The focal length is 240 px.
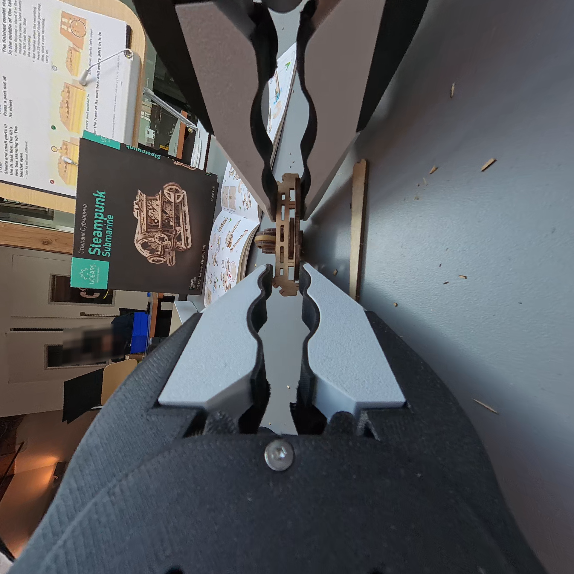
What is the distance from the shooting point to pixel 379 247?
0.385ft

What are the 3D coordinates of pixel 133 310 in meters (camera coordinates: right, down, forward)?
(-1.697, 0.263, 2.662)

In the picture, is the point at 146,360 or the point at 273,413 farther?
the point at 273,413

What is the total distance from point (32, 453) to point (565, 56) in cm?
757.7

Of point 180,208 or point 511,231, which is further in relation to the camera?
point 180,208

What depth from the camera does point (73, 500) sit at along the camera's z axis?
4.7cm

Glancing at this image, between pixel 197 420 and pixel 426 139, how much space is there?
0.436 ft

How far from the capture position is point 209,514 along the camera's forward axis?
0.139ft

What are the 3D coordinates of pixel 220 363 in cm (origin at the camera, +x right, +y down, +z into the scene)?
(-2.1, 2.4, 7.5)

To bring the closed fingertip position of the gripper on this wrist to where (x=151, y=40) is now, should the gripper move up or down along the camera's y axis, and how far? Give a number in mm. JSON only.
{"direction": "up", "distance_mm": 72}

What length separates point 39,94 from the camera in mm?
384

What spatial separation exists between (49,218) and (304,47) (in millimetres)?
4575

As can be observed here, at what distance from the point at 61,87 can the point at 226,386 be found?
58.7cm

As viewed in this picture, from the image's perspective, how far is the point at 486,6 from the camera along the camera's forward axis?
0.087m

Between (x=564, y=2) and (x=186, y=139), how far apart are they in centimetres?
193.5

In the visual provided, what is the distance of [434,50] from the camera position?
0.337ft

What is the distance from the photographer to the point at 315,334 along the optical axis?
0.084 m

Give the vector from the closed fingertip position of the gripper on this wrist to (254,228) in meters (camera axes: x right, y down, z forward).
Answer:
(-0.031, -0.043, 0.082)

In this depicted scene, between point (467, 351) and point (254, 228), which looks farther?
point (254, 228)

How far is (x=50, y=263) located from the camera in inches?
142.56

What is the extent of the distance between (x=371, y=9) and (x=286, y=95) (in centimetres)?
15.8

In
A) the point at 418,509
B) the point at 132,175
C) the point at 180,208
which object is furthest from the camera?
the point at 180,208

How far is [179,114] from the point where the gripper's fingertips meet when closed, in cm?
54.3

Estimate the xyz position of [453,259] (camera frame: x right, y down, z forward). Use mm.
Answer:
(62, -10, 89)

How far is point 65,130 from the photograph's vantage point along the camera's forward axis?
15.83 inches

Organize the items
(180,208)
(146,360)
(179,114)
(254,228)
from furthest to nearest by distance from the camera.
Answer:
(179,114), (180,208), (254,228), (146,360)

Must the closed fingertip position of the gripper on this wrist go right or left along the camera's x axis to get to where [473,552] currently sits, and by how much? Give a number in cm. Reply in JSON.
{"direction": "right", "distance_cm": 3.0}
